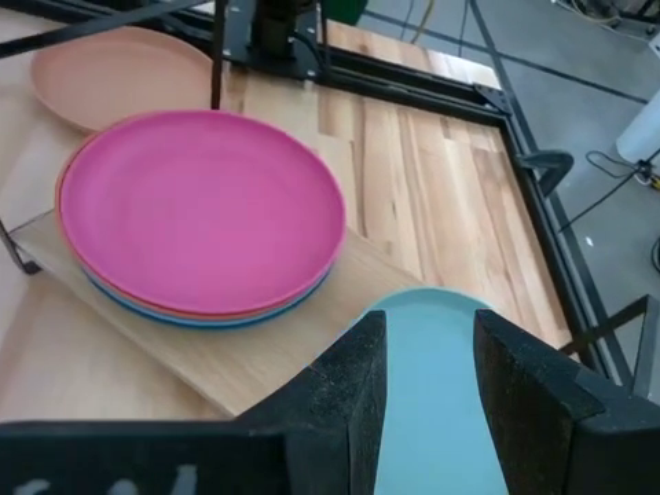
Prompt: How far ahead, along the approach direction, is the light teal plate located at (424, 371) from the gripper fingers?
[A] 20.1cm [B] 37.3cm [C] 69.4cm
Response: A

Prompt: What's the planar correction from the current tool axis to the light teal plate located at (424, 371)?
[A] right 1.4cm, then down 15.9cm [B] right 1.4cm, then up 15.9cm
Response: A

